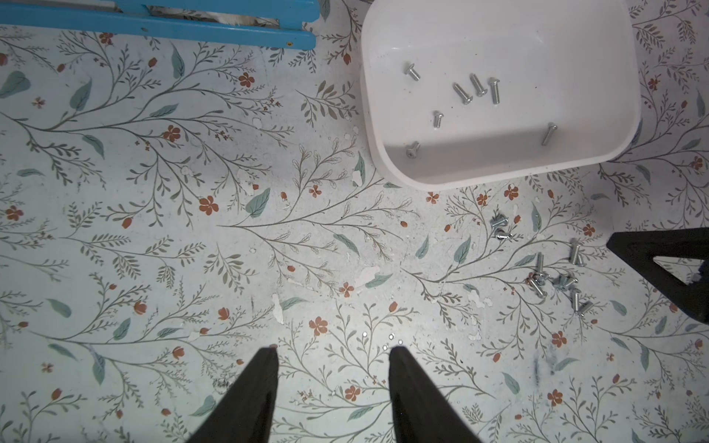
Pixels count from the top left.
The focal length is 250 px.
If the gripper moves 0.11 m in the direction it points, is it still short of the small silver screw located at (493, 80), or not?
Yep
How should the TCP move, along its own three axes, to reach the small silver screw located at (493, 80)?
Right by 166 mm; up by 93 mm; forward by 239 mm
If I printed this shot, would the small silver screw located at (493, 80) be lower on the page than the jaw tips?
Nope
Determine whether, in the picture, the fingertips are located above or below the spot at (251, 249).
Below
